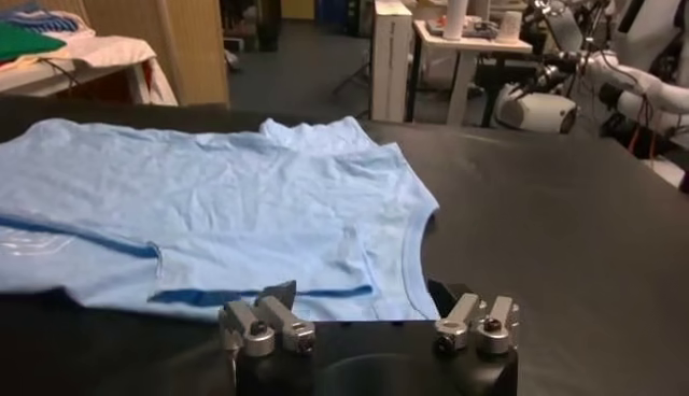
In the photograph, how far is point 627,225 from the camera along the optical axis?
0.370m

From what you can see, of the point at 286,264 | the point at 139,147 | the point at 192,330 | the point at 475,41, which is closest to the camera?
the point at 192,330

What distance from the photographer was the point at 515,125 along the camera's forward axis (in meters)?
2.560

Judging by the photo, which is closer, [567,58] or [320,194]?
[320,194]

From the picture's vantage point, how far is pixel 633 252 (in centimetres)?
33.5

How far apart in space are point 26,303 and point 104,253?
0.061 m

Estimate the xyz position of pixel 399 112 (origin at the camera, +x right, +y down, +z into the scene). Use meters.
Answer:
(0.192, -0.327, 1.273)

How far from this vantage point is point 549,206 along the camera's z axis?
15.61 inches

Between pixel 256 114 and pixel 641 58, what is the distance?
1.672 m

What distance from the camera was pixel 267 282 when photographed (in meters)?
0.287

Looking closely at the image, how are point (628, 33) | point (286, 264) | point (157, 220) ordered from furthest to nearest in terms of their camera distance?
point (628, 33) → point (157, 220) → point (286, 264)

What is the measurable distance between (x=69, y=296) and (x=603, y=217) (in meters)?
0.508

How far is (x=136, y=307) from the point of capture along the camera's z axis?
0.862ft

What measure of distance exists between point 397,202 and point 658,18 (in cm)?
164.7

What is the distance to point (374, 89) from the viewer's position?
1.233 meters

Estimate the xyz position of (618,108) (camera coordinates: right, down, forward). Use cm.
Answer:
(121.0, -42.5, 156.1)

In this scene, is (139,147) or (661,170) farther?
(661,170)

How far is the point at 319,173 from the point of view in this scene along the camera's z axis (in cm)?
43.8

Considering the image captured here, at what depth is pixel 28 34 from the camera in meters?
0.905

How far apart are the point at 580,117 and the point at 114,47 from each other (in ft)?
10.336

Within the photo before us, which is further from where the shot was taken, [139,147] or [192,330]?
[139,147]

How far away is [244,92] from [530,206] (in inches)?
127.27

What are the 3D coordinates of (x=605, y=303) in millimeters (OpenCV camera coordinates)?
(209, 81, 283)
